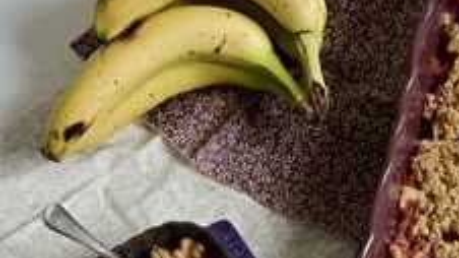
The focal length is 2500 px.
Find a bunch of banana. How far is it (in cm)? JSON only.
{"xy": [193, 35], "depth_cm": 157.5}
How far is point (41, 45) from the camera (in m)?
1.639
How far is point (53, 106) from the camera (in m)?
1.621
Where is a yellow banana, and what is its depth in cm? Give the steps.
Position in the image: (163, 72)
Endpoints: (47, 122), (267, 35)
Apparent size = sqrt((267 - 47)**2 + (122 - 35)**2) = 237 px
Real size ~ 14.9 cm
Distance from the camera = focal length * real size / apparent size = 2500 * 14.9 / 237 = 157.2 cm
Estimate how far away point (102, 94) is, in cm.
156.7
